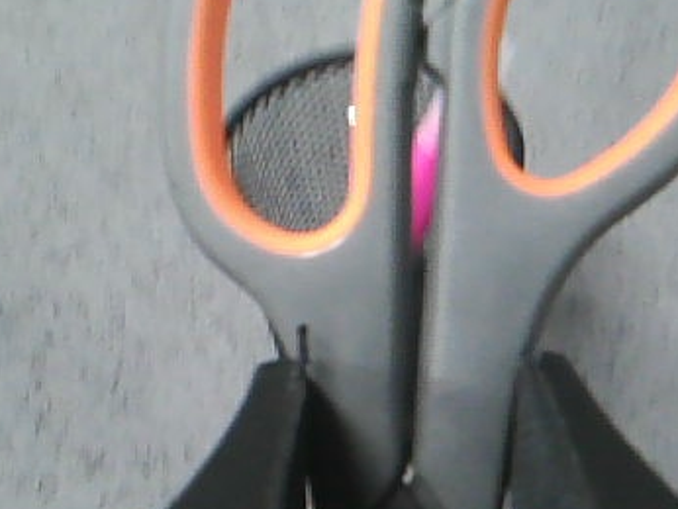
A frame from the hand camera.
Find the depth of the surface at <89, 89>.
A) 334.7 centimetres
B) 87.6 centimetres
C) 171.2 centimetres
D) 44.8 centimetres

D)

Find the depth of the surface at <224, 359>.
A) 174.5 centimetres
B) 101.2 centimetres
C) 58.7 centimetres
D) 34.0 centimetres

D)

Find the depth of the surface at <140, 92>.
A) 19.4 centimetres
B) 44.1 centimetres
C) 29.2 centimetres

B)

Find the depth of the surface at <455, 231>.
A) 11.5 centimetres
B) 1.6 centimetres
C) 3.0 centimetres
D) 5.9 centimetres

A)

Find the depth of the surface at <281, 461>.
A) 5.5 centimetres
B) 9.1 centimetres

B)

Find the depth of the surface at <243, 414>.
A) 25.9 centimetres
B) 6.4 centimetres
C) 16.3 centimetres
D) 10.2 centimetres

D)

